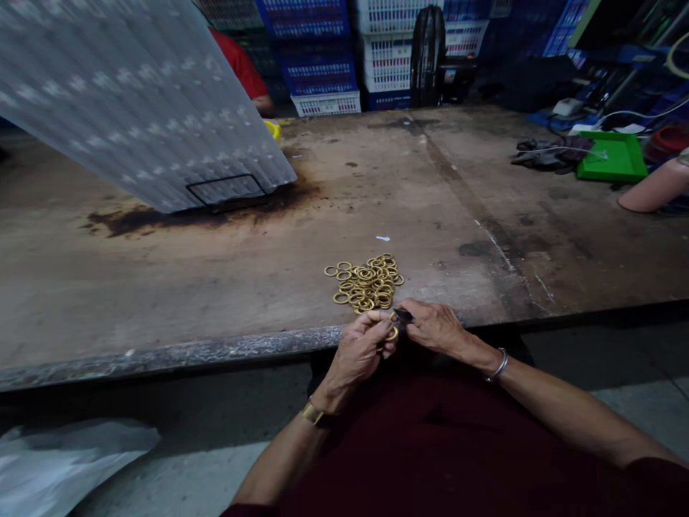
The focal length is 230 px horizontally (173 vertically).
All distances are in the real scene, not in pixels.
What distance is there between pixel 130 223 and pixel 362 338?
763mm

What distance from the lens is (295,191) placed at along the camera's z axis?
0.681m

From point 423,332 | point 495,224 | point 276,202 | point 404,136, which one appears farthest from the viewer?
point 404,136

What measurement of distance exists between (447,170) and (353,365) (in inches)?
27.30

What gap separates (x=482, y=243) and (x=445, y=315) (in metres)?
0.269

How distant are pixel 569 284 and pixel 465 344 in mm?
297

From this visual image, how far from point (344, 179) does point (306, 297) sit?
1.528 feet

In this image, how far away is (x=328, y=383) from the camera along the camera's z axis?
282 mm

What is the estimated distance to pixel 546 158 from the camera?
0.542 meters

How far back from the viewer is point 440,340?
274mm

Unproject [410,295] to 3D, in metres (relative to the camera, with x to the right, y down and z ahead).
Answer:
(0.122, 0.090, 0.407)

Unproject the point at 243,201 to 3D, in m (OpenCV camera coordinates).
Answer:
(-0.268, -0.206, 0.691)

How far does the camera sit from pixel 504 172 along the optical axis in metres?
0.588

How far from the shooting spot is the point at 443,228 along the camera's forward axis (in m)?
0.497

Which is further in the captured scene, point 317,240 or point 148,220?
point 148,220

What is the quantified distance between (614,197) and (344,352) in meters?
0.797

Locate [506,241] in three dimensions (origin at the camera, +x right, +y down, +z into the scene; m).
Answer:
(0.355, -0.048, 0.443)

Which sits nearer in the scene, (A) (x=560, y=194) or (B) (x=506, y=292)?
(B) (x=506, y=292)

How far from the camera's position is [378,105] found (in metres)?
1.980

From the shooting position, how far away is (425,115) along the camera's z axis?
0.877 meters

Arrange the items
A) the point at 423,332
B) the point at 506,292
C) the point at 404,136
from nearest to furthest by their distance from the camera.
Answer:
the point at 423,332 < the point at 506,292 < the point at 404,136

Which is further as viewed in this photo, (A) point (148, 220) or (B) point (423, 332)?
(A) point (148, 220)

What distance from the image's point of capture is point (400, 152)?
2.381 feet
